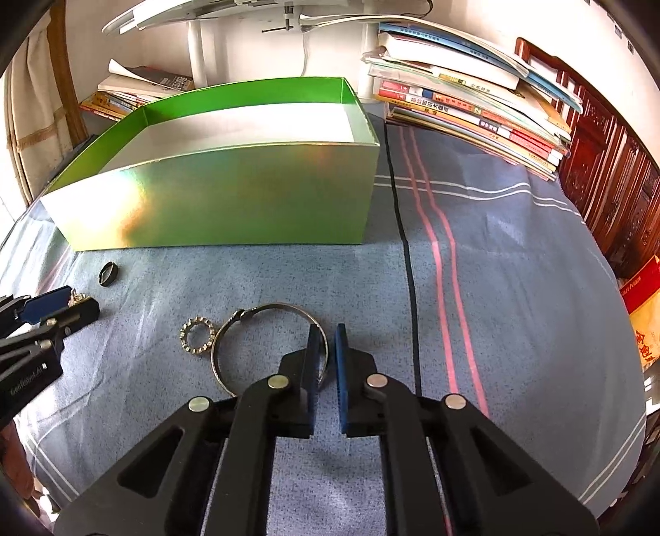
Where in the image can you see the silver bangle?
[264,313]

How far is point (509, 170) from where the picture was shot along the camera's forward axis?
247 millimetres

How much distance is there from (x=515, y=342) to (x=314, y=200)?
0.518 ft

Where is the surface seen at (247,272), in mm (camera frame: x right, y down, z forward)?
(-51, 3, 158)

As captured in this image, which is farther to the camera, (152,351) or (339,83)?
(339,83)

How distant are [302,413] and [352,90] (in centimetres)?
24.3

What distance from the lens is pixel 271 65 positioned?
0.419 metres

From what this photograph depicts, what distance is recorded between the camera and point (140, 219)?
0.462 ft

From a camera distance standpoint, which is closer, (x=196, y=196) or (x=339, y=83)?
(x=196, y=196)

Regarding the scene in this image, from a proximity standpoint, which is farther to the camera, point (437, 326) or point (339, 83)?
point (339, 83)

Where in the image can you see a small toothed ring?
(196, 339)

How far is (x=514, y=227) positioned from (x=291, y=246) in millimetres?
200

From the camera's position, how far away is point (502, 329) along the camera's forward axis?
135mm

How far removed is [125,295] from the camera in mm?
141

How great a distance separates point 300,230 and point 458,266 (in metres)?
0.111

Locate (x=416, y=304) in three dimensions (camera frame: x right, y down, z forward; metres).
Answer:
(0.054, 0.022, 0.145)

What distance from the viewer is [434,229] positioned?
0.177m

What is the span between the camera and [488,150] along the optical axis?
284mm

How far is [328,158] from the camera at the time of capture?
11.9 centimetres
